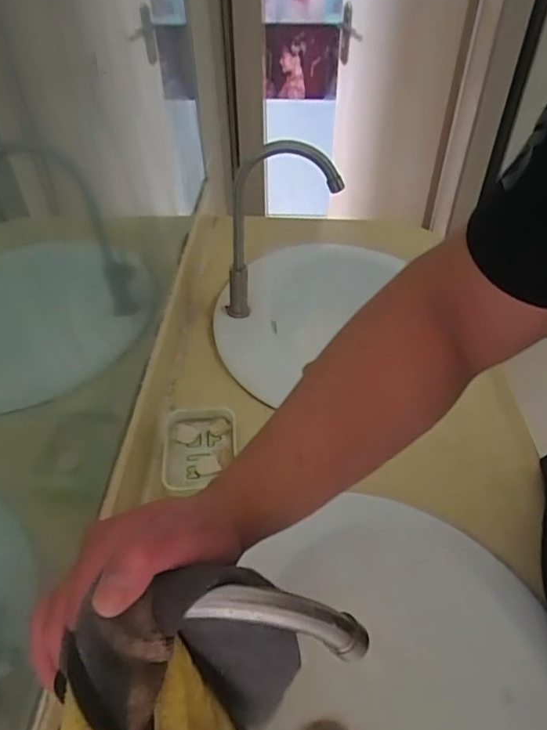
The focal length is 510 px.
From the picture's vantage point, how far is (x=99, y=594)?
240 mm

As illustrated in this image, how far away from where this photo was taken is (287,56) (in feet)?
7.33

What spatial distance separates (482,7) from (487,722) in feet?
4.63

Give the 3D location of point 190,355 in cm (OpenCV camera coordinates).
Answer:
(-14.0, -1.5, 86.5)

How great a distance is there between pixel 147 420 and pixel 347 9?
5.164ft

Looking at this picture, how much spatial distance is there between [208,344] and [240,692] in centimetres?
63.9

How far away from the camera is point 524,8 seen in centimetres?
113.7

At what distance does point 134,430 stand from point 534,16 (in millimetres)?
1242

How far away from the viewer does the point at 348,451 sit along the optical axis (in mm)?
359

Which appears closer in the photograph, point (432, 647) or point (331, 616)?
point (331, 616)

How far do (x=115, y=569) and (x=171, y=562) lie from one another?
28 mm

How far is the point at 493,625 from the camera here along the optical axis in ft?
2.00

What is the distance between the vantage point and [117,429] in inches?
28.65

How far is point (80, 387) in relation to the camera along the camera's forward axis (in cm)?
81.1

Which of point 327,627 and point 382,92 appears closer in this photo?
point 327,627

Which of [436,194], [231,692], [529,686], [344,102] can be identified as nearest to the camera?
[231,692]

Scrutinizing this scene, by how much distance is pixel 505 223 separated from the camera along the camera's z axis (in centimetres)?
33.0

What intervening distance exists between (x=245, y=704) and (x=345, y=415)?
198 mm

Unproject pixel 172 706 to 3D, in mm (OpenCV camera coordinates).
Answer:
(-57, 190, 287)

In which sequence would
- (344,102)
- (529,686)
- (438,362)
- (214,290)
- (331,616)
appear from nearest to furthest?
1. (331,616)
2. (438,362)
3. (529,686)
4. (214,290)
5. (344,102)

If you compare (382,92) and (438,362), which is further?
(382,92)

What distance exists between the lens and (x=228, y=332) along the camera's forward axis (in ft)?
2.96

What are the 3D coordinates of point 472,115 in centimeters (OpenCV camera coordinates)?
(53.0, -66.4, 137.0)
